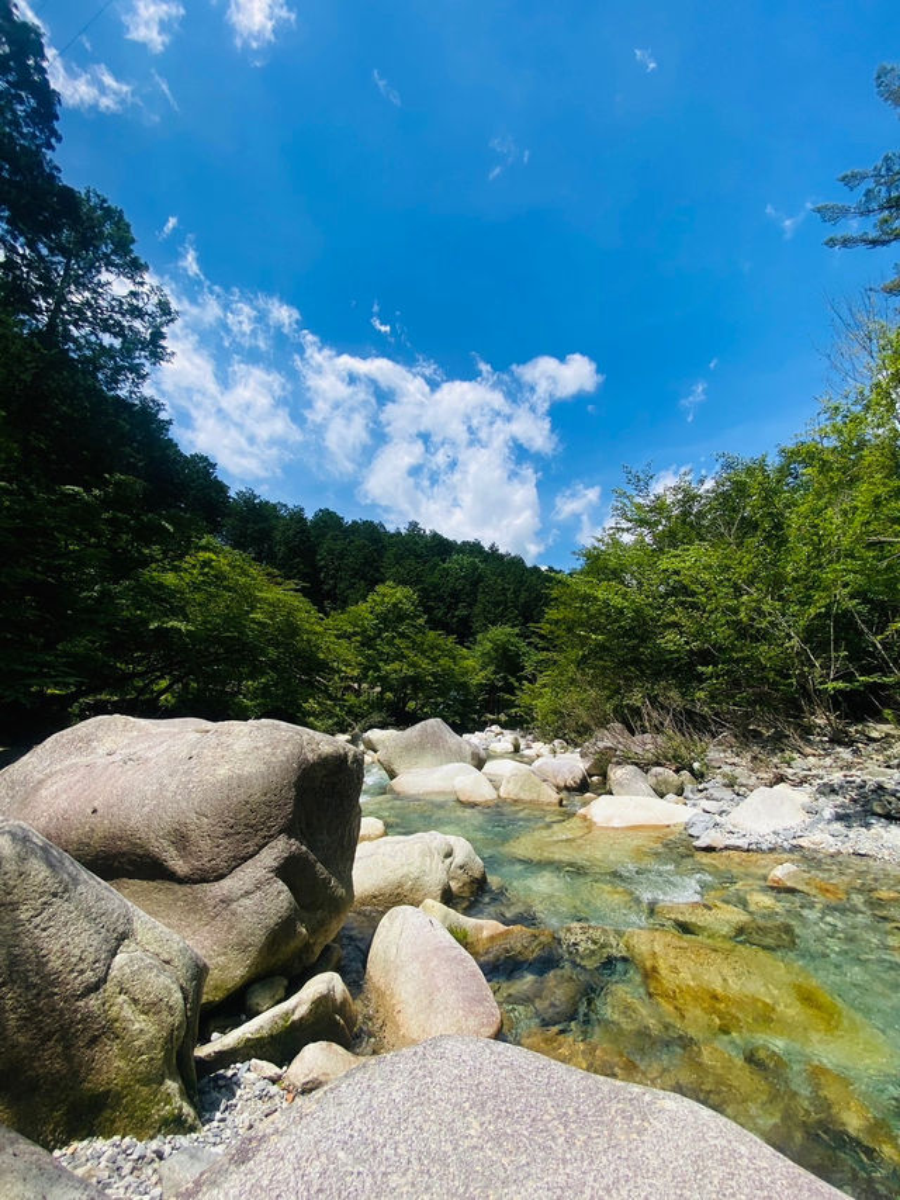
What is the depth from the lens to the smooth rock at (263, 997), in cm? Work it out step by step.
Edge pixels: (243, 1005), (288, 983)
True size parallel to the image plane ≈ 30.2 cm
Size in pixels = √((288 - 243)² + (1005 - 983)²) = 50 px
Focal length ≈ 500 px
Depth = focal length × true size / size in pixels = 500 × 30.2 / 50 = 302.0 cm
